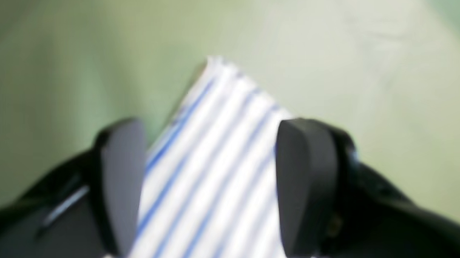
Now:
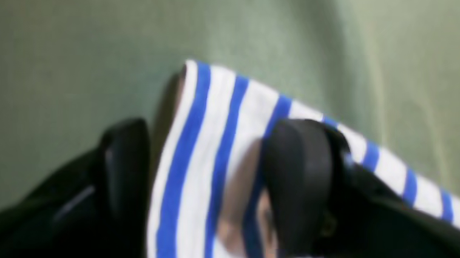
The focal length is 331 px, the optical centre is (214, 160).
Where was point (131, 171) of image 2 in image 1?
on the gripper
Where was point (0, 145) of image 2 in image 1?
out of view
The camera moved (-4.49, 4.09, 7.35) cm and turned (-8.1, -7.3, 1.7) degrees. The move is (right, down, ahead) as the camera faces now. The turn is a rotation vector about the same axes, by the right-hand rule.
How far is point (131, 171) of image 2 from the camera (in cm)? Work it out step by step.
In image 1: it moves with the camera, so can't triangulate
Depth by eye ≈ 9.6 cm
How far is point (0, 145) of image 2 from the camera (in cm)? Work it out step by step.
In image 1: out of view, so can't triangulate
Depth by eye ≈ 11.2 cm
